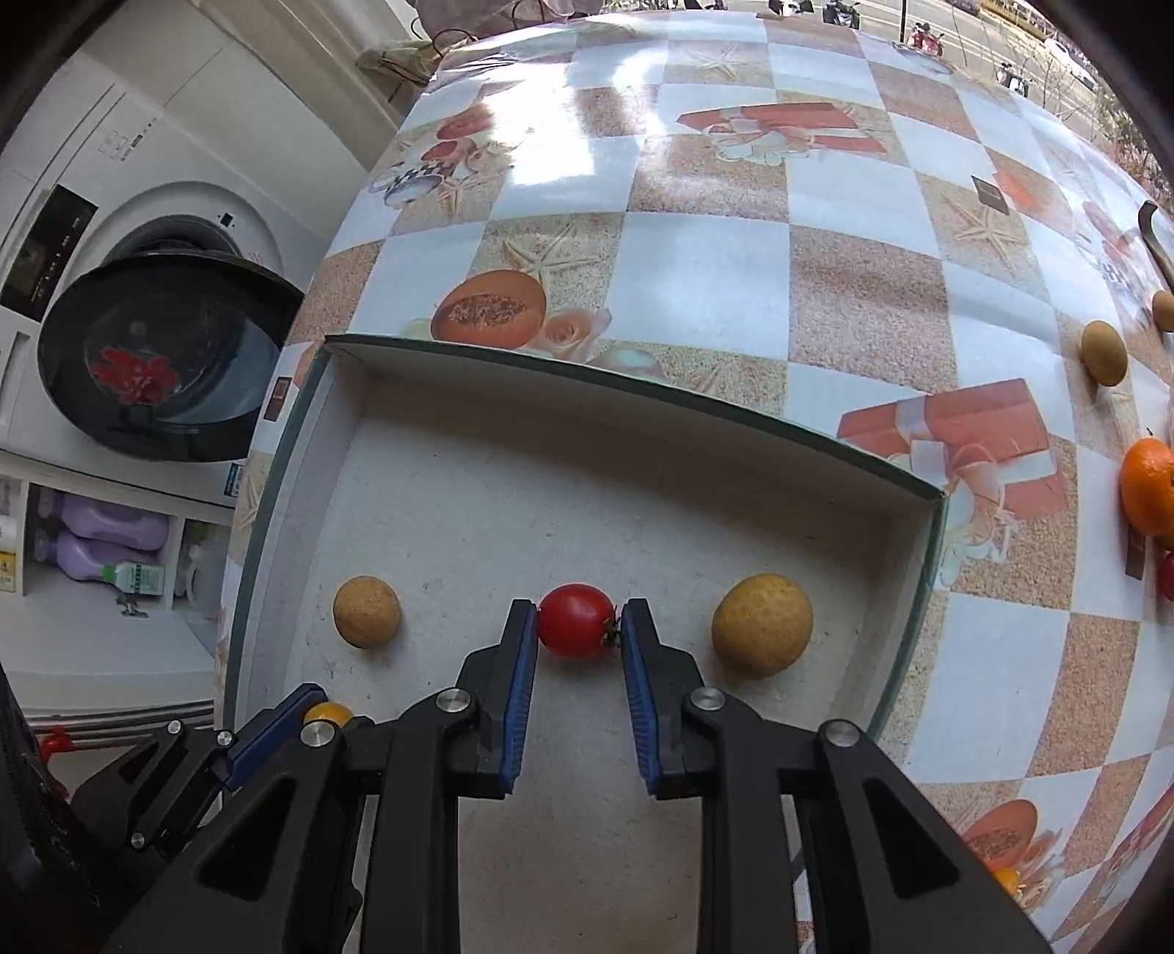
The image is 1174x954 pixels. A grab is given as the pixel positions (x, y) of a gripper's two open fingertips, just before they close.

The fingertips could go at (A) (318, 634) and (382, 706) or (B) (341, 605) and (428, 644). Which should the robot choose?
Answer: B

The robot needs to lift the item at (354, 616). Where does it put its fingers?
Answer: [[351, 575], [418, 651]]

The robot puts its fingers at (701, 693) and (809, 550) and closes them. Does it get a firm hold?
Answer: Yes

